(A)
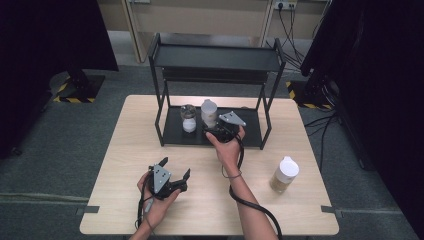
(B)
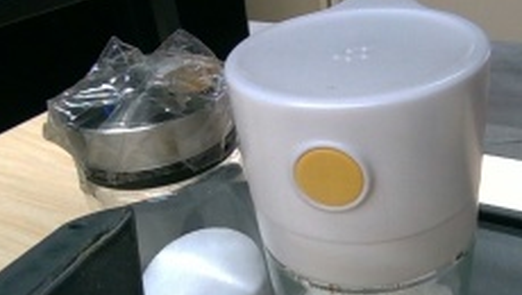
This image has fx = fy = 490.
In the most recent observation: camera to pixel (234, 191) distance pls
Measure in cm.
17.1 cm.
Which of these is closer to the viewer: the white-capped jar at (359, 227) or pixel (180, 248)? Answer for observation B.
The white-capped jar at (359, 227) is closer to the camera.
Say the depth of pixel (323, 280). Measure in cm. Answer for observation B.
Roughly 11.6 cm from the viewpoint.
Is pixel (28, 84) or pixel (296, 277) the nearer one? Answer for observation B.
Pixel (296, 277), I think.
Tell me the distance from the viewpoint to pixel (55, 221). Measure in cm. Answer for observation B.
Roughly 32.3 cm.
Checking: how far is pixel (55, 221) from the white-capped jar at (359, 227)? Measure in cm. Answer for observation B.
Roughly 26.9 cm.
